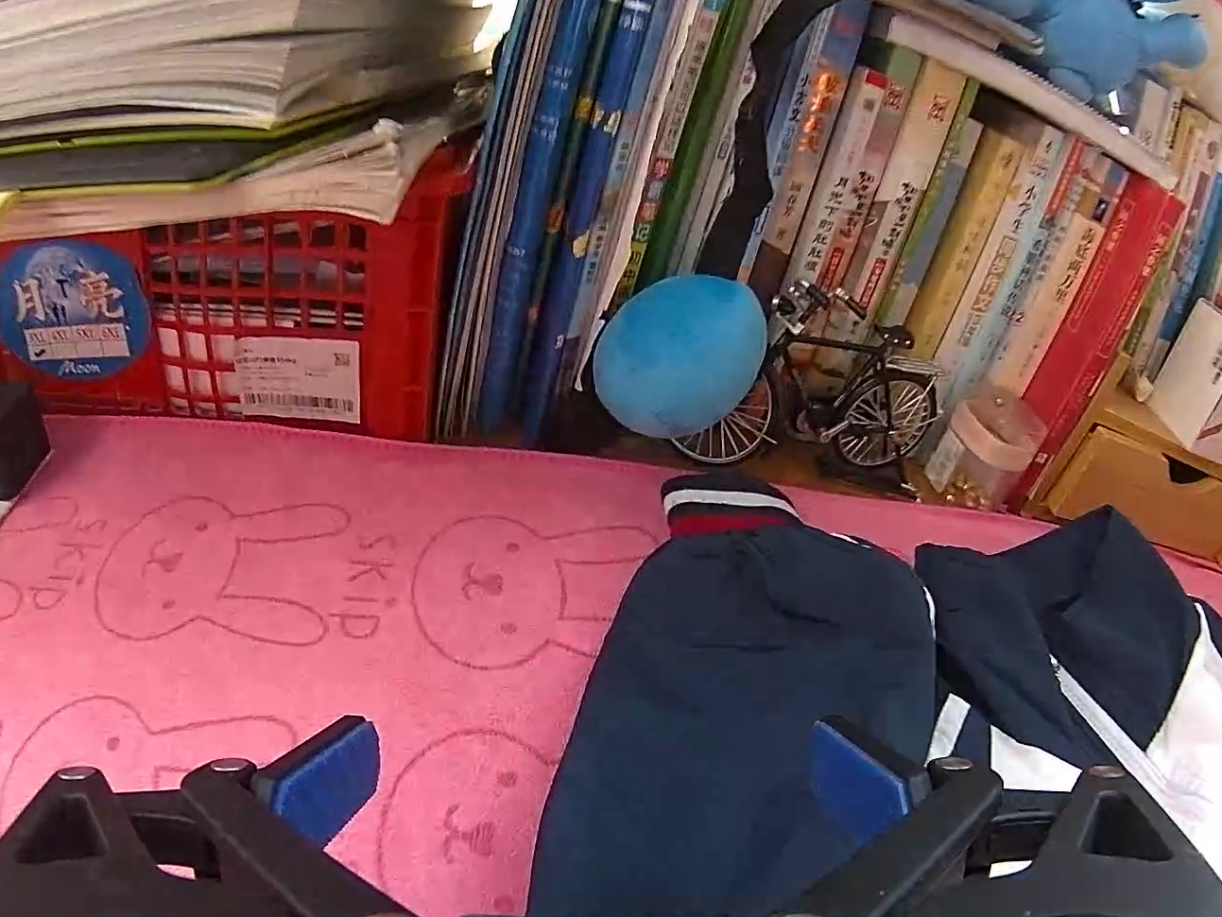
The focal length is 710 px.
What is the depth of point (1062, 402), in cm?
34.2
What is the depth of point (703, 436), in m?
0.344
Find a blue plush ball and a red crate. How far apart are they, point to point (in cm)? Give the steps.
Blue plush ball: at (681, 354), depth: about 27.2 cm
Red crate: at (282, 272), depth: about 24.6 cm
Difference across the image: about 16.3 cm
Depth difference = 27.2 - 24.6 = 2.6 cm
Total distance = sqrt(difference across the image^2 + depth difference^2) = sqrt(16.3^2 + 2.6^2) = 16.5 cm
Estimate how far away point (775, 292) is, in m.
0.315
